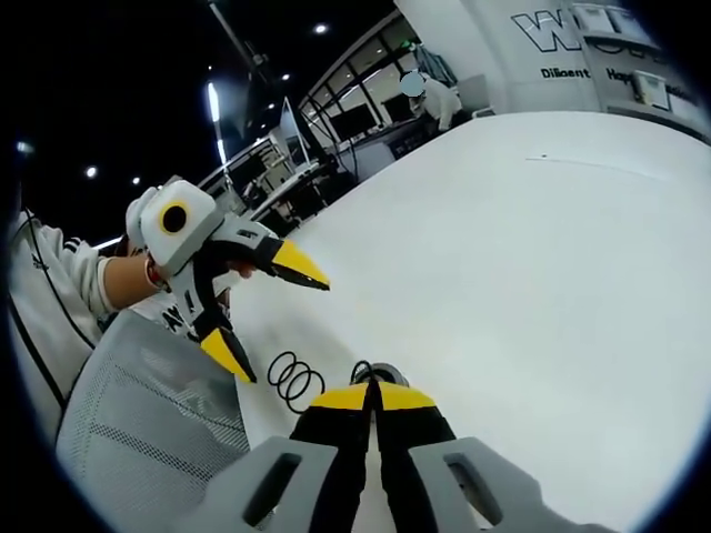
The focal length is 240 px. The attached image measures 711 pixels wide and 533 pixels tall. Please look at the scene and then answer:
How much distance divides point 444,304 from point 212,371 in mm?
308

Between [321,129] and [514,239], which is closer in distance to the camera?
[514,239]

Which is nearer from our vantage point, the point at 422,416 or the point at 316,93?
the point at 422,416

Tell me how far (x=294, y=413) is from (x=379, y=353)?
94 millimetres

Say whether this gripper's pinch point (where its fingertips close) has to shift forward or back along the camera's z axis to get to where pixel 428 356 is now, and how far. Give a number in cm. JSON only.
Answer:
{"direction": "forward", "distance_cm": 3.7}

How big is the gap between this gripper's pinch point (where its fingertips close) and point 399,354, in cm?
5.6

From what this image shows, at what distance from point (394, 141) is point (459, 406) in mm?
2172

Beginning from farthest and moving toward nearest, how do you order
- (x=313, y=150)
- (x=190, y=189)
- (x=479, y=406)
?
(x=313, y=150), (x=190, y=189), (x=479, y=406)

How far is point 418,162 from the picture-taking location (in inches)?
22.69

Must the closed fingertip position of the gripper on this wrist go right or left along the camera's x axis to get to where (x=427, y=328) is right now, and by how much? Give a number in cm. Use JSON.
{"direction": "right", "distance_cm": 4.6}

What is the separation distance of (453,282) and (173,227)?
251mm

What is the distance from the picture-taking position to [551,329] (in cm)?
12.2

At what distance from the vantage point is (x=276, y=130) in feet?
13.953

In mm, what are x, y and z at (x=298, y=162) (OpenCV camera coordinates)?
(-241, -397, 759)

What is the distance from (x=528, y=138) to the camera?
0.390 metres

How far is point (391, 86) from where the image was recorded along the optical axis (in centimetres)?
281.4

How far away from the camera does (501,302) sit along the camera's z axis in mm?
162

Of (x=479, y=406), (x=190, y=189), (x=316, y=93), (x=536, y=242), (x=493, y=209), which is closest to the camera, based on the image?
(x=479, y=406)

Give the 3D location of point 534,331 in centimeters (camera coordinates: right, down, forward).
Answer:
(11.7, 4.1, 12.9)

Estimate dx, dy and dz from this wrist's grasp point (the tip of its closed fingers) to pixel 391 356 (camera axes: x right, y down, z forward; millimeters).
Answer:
(17, 5, 53)

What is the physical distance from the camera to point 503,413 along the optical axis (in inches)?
4.03

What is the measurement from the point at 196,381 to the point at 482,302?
33.5cm

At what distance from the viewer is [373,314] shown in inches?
8.91

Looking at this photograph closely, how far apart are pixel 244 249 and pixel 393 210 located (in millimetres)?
276

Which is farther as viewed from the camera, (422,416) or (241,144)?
(241,144)

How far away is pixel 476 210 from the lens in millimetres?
275

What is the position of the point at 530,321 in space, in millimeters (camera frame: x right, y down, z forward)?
(118, 35, 136)
